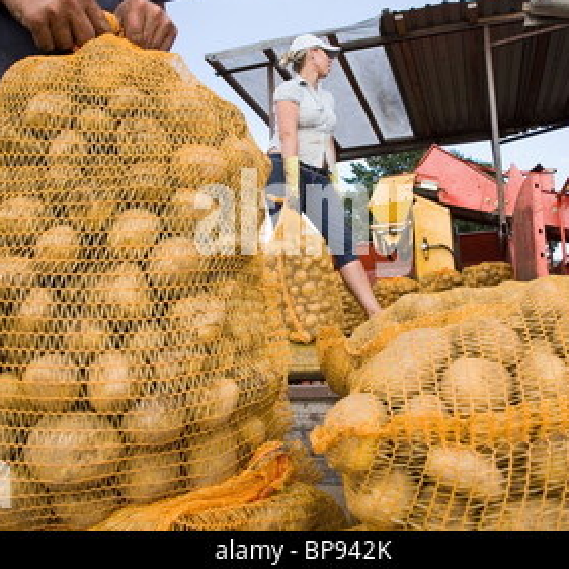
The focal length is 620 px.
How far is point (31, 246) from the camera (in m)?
1.623
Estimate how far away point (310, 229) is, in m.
3.455
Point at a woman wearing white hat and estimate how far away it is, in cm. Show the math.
Position in the image: (314, 158)
Edges: (292, 43), (367, 314)
Span in the image = √((367 - 292)² + (314 - 43)²) = 281 px
Actual span ≈ 155.5 cm
Distance = focal length × actual span / span in the image = 620 × 155.5 / 281 = 343.1 cm
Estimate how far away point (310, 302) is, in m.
3.435
